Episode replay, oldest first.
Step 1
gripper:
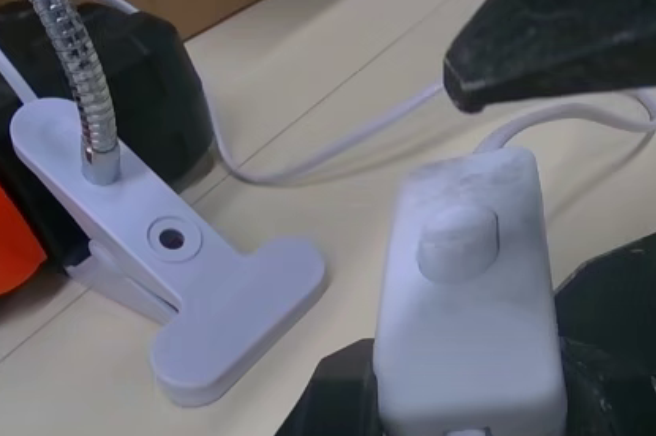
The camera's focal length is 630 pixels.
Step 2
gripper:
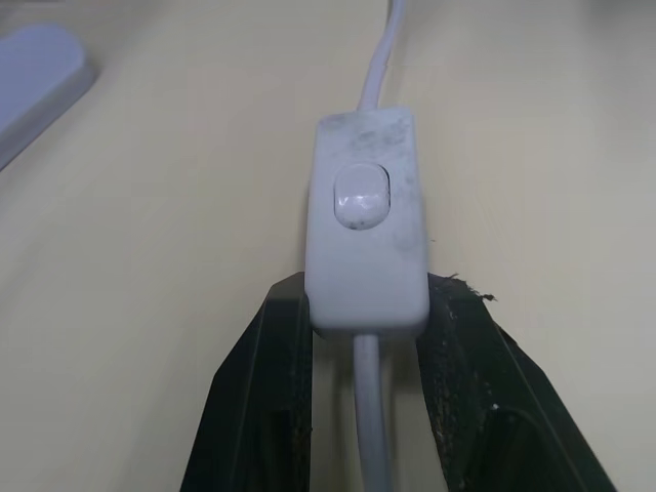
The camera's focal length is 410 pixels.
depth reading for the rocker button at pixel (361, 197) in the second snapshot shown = 84 mm
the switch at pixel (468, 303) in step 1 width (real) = 26 mm
